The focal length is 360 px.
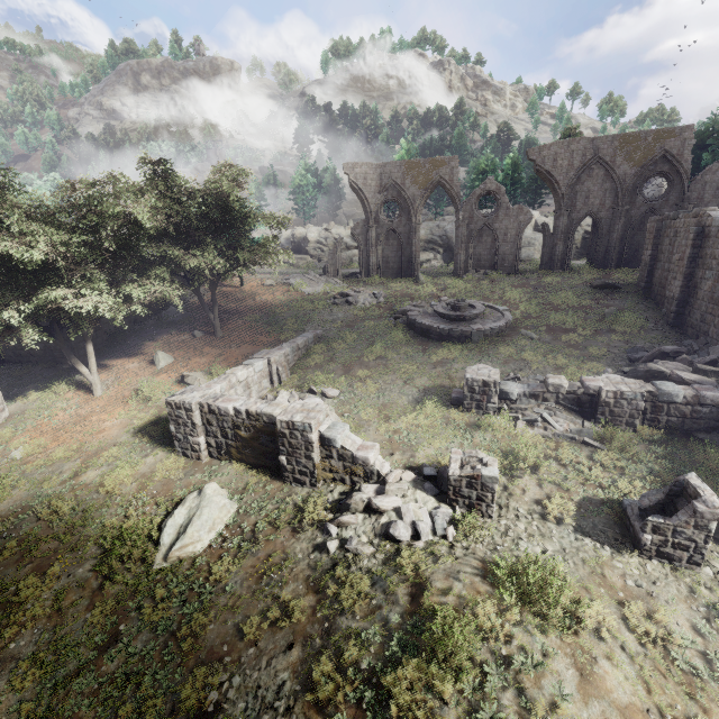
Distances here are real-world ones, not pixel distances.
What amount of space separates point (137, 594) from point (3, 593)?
136 inches

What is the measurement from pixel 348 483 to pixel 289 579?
3.30 metres

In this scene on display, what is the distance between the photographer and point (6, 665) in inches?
310

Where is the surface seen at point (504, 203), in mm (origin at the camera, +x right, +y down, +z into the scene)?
(12027, -12863, 29719)

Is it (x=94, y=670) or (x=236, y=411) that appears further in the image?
(x=236, y=411)

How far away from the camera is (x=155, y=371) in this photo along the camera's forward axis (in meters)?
19.6

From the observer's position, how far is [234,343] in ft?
72.8

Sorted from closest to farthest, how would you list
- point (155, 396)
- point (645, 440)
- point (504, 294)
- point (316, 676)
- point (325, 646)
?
point (316, 676)
point (325, 646)
point (645, 440)
point (155, 396)
point (504, 294)

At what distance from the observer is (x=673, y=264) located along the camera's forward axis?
20125mm

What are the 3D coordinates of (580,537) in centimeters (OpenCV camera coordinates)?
(579, 467, 943)

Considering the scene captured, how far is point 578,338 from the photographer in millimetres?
19078

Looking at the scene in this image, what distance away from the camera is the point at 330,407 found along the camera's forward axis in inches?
617

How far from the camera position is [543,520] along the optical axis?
32.6 feet

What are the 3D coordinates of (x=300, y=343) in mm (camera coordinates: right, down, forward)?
(-3263, -901, 19891)

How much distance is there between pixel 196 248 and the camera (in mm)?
19406

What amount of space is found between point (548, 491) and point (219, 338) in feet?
64.5

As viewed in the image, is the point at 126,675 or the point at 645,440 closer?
the point at 126,675

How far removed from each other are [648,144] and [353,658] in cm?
3545

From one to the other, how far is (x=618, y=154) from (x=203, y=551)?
1403 inches

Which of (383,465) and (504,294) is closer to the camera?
(383,465)

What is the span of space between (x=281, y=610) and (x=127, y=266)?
17463mm

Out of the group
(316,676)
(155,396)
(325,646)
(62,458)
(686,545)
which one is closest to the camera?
(316,676)

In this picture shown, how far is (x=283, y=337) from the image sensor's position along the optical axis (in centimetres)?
2217
